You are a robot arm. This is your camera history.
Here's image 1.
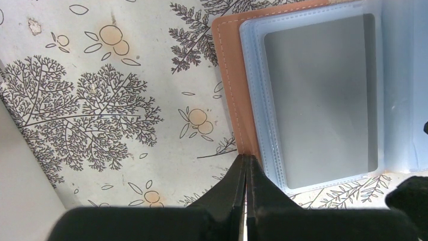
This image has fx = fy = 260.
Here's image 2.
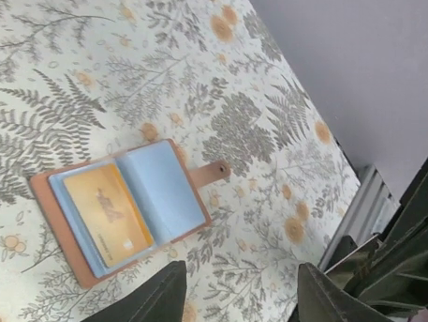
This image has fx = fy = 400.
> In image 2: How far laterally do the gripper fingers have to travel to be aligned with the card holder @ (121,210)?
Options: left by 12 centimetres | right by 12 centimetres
left by 12 centimetres
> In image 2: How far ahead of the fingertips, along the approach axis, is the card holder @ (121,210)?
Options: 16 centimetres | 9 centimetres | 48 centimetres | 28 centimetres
16 centimetres
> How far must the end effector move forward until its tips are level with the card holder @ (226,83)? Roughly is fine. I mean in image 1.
2 centimetres
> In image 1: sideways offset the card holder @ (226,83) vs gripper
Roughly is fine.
Left by 1 centimetre
